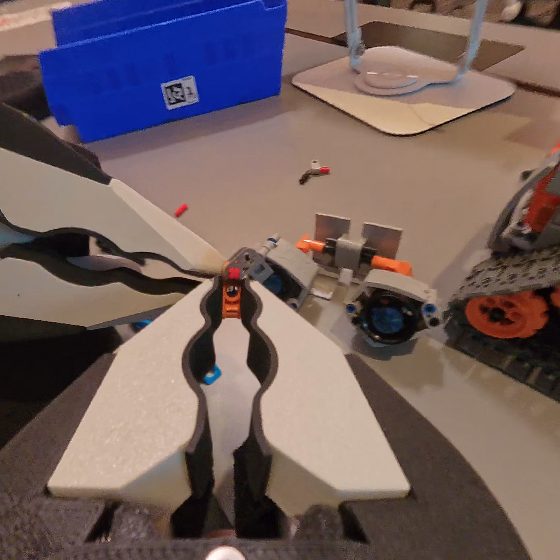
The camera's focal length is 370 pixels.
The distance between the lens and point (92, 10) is 533 mm.
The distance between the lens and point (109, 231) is 134 mm.
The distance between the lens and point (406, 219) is 324 mm.
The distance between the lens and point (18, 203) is 123 mm.
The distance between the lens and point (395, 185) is 359 mm.
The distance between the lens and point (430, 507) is 62 mm.
